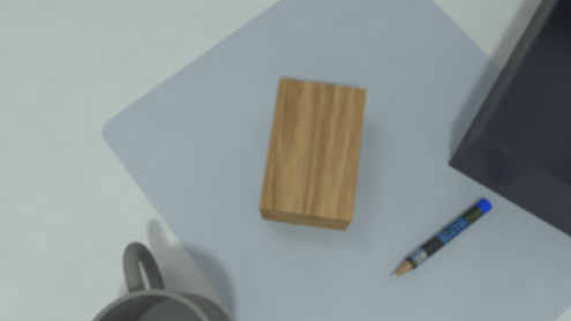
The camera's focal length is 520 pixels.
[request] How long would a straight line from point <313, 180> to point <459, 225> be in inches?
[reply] 4.9 inches.
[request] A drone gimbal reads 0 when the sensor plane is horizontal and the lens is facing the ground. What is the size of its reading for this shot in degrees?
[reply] 15 degrees.
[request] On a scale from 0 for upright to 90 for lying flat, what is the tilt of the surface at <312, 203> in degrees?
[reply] 90 degrees.
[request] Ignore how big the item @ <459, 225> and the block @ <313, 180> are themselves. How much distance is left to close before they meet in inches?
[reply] 1.9 inches.
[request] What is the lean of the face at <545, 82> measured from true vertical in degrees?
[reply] 90 degrees.
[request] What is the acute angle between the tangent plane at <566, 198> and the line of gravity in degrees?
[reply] 0 degrees.
